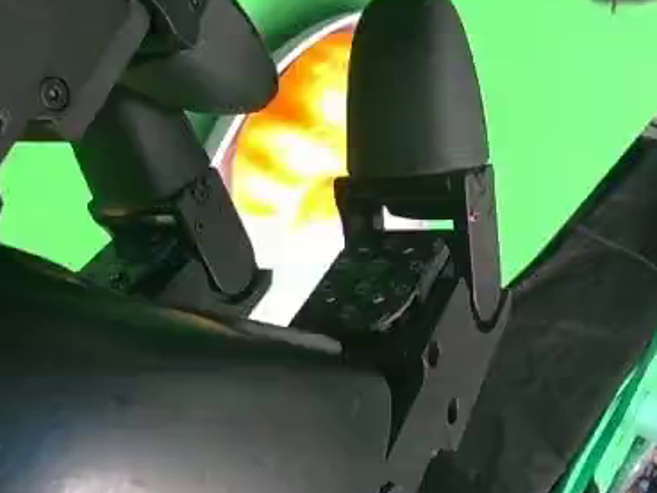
How much is the distance from the spot at [290, 265] to the spot at [149, 200]? Give it in centimetres.
25.0
At what distance from the camera does the spot at [257, 152] appear? Give it in centimetres.
31.4
How far does the camera sit from the spot at [106, 202]? Give it in centimetres.
12.8
